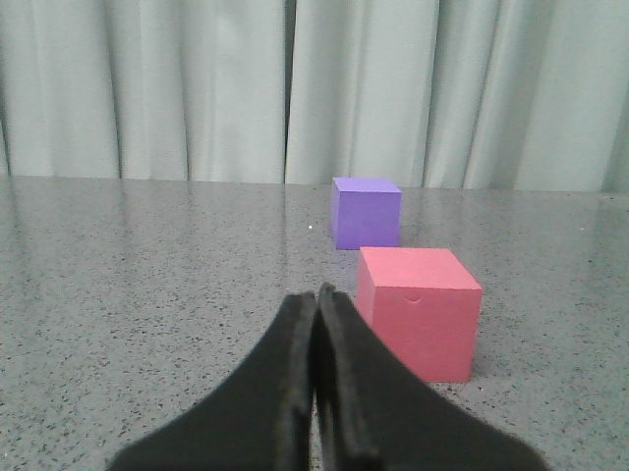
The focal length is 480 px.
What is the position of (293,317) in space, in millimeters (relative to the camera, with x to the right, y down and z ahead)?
(-5, 23, 104)

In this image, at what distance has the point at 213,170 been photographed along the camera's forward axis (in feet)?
2.390

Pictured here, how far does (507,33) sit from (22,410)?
0.697m

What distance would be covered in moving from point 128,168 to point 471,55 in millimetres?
524

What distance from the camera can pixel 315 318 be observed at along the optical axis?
0.108 meters

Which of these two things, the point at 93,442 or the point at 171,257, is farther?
the point at 171,257

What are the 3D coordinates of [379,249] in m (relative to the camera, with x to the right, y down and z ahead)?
(0.042, 0.023, 0.313)

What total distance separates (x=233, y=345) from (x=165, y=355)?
1.61 inches

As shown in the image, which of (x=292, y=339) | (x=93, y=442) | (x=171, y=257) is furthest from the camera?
(x=171, y=257)

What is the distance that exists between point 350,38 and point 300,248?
0.370m

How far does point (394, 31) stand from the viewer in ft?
2.218

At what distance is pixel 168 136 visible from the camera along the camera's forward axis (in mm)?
699

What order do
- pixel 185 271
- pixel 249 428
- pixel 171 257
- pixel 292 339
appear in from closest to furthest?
pixel 249 428, pixel 292 339, pixel 185 271, pixel 171 257

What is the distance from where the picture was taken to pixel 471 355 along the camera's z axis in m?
0.275

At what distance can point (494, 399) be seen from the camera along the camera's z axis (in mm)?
267

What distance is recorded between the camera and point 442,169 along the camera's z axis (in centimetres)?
73.8

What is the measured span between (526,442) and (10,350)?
290 millimetres

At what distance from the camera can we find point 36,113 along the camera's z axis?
0.681 metres

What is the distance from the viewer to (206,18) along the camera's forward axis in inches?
26.28

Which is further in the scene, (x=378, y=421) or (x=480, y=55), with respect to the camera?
(x=480, y=55)

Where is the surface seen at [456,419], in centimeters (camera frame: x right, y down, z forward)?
(1.9, 2.8, 6.6)

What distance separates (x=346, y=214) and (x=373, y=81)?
311 mm

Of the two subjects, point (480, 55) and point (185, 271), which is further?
point (480, 55)
